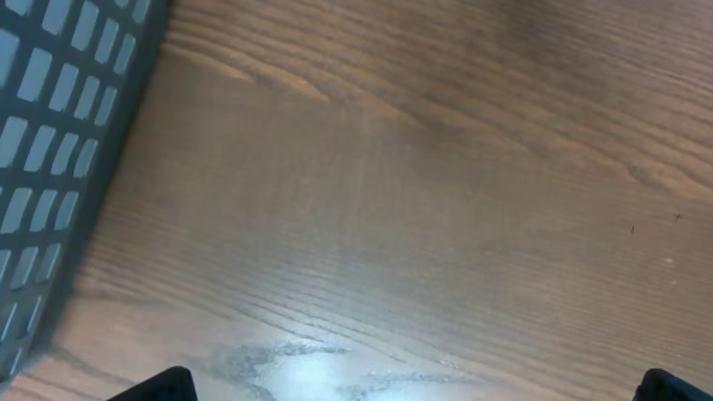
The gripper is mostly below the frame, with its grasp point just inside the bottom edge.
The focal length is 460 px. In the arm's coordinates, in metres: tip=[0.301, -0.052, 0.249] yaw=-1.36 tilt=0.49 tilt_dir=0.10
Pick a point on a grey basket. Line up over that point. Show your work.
Grey basket: at (61, 36)
Where the gripper would land: (393, 284)
Error right in the image ≈ -0.177 m
Error up in the image ≈ 0.138 m
Image right, in the arm's axes = (cos(yaw), sin(yaw)) = (cos(-1.36), sin(-1.36)) = (0.209, -0.978)
Image up, in the arm's axes = (-sin(yaw), cos(yaw)) = (0.978, 0.209)
Move = error right · image right + error up · image up = -0.177 · (0.209, -0.978) + 0.138 · (0.978, 0.209) = (0.098, 0.202) m
Goal = tip + move = (0.301, -0.052) + (0.098, 0.202) = (0.399, 0.150) m
Distance to move = √(0.098² + 0.202²) = 0.225 m
Lined up to begin with (within 0.02 m)? 0.225 ≥ 0.02, so no
